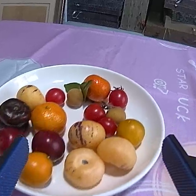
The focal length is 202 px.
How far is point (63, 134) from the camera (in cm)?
27.1
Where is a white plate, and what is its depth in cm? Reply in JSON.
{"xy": [150, 132], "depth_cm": 26.6}
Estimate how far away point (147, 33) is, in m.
1.281
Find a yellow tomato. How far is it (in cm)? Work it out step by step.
Position in the image: (129, 131)
Edges: (119, 122), (143, 138)
Span in pixels = sqrt((143 - 119)**2 + (138 - 122)**2) = 29 px
True span ~ 3.7 cm
Distance from the camera = focal length * true span / span in pixels = 202 * 3.7 / 29 = 25.8 cm
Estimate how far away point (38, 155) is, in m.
0.196
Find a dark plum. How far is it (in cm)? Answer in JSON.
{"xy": [14, 112], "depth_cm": 24.1}
